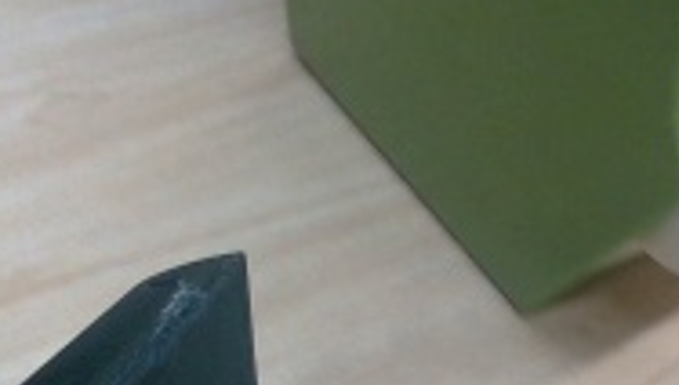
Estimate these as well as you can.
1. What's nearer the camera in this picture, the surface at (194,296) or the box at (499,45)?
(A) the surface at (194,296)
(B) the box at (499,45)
A
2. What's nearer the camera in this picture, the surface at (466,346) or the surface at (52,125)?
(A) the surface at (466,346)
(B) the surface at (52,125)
A
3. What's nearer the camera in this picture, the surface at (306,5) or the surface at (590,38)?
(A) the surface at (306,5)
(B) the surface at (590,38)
B
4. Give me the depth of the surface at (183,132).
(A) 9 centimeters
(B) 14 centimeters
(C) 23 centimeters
C
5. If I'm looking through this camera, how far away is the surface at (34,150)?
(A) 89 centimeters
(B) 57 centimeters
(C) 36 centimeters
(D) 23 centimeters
D
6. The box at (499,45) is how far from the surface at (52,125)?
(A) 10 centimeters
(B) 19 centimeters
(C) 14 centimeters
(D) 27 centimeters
C
